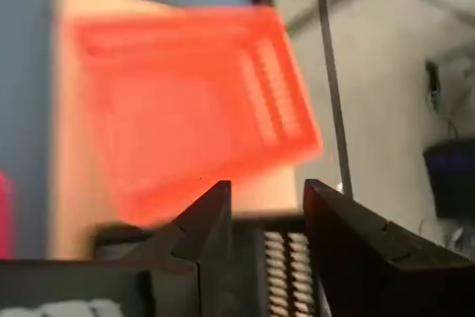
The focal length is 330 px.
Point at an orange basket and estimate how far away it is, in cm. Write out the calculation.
Position in the image: (193, 104)
Edges: (90, 129), (295, 63)
Size in pixels = sqrt((295 - 90)^2 + (129 - 63)^2) = 215 px
Actual size: about 15.1 cm
Depth = focal length * actual size / size in pixels = 330 * 15.1 / 215 = 23.2 cm
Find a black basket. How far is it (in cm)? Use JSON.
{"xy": [248, 272], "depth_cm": 25.0}
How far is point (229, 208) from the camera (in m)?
0.09
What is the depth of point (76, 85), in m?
0.22
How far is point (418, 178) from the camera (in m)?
1.88
